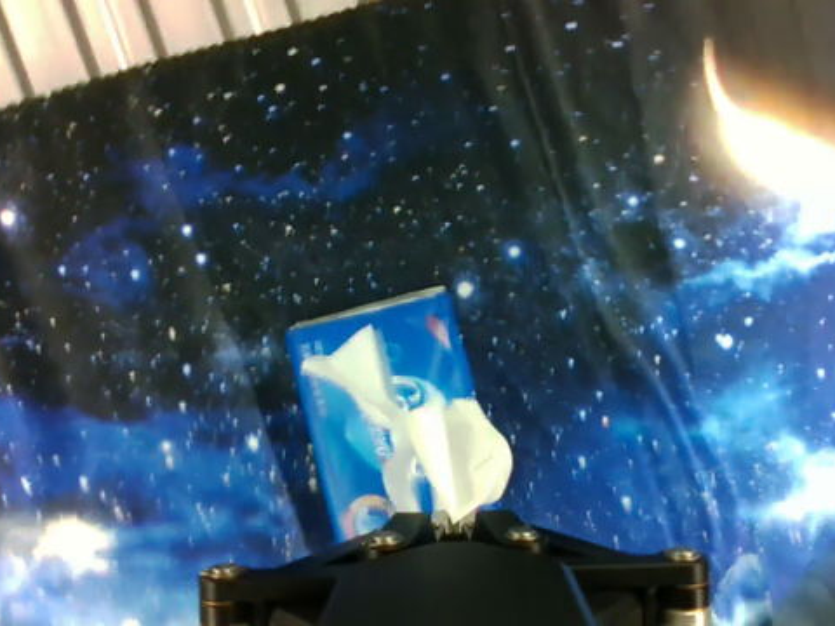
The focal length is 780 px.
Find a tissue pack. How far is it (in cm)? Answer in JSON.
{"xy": [376, 355], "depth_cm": 42.1}
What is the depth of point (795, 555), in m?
0.507
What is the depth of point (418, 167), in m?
0.472
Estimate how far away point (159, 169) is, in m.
0.463
